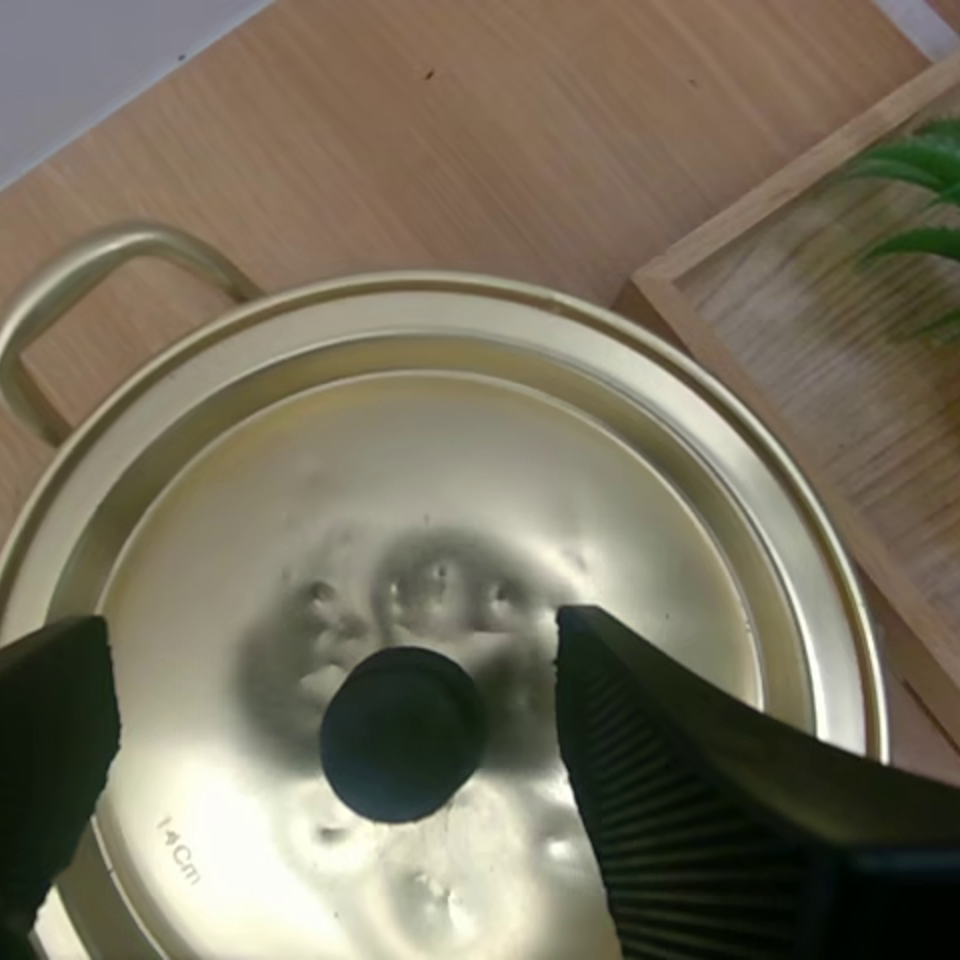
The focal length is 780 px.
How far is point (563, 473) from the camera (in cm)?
15.4
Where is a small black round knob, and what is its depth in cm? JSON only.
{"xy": [403, 725], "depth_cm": 12.0}
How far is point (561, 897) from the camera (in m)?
0.140
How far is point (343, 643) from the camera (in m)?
0.148
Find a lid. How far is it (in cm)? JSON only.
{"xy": [381, 461], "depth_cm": 15.6}
